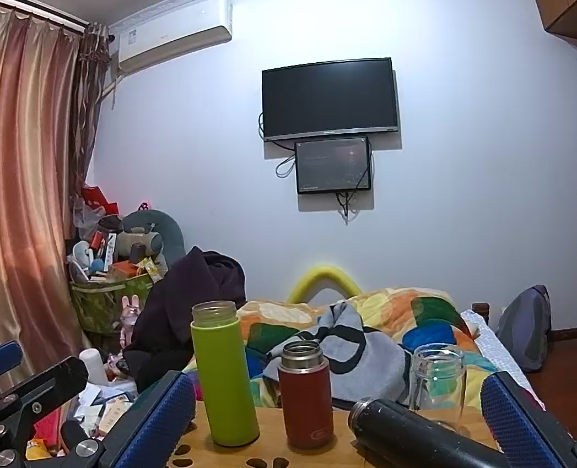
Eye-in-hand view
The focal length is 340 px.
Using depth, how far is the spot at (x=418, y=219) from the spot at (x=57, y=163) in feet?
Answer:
7.5 feet
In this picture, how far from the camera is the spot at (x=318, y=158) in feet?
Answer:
6.0 feet
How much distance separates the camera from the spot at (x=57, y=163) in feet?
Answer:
6.1 feet
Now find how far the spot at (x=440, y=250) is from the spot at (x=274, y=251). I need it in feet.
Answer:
3.1 feet
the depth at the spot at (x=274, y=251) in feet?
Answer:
6.5 feet
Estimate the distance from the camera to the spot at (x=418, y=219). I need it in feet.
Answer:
5.8 feet
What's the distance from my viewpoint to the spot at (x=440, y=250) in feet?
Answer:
5.8 feet
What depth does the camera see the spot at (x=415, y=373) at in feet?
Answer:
1.1 feet
